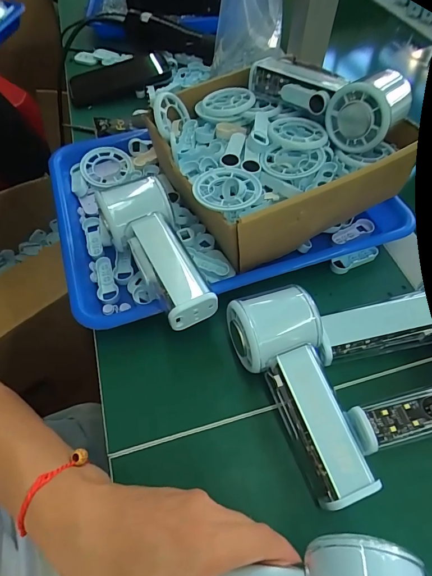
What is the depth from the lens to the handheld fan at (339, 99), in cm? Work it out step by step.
Edges: (247, 86), (412, 101)
Physical size across the line of sight ≈ 15.7 cm
Size in the image = sqrt((412 - 247)^2 + (101 - 86)^2) = 166 px
Focal length ≈ 350 px
Distance = focal length * physical size / size in the image = 350 * 15.7 / 166 = 33.1 cm
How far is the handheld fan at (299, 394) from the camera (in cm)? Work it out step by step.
Edges: (261, 294), (339, 510)
Physical size across the line of sight ≈ 16.7 cm
Size in the image = sqrt((339 - 261)^2 + (510 - 294)^2) = 230 px
Distance = focal length * physical size / size in the image = 350 * 16.7 / 230 = 25.4 cm
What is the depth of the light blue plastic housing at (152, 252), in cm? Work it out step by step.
Edges: (122, 184), (192, 326)
Physical size across the line of sight ≈ 13.7 cm
Size in the image = sqrt((192 - 122)^2 + (326 - 184)^2) = 158 px
Distance = focal length * physical size / size in the image = 350 * 13.7 / 158 = 30.3 cm
